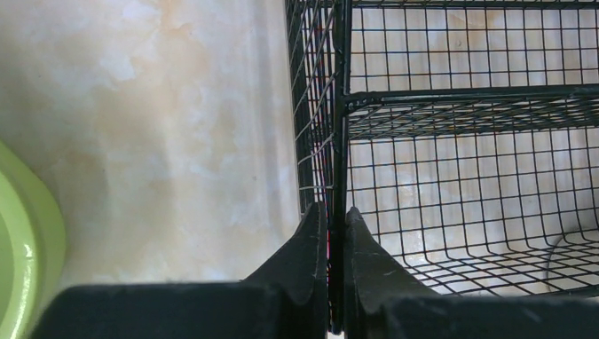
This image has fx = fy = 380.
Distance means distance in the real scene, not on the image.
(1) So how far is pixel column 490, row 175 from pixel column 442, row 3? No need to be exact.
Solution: Just about 0.12 meters.
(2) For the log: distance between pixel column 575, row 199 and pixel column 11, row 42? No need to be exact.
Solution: ~0.38 meters
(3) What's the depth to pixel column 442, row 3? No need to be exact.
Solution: It's roughly 0.25 meters from the lens.
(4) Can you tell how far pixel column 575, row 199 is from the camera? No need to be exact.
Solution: 0.26 meters, roughly.
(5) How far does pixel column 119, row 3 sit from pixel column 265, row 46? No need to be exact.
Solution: About 0.09 meters, straight-line.
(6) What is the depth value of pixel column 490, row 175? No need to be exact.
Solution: The camera is 0.25 meters from pixel column 490, row 175.
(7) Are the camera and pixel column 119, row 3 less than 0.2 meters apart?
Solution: No
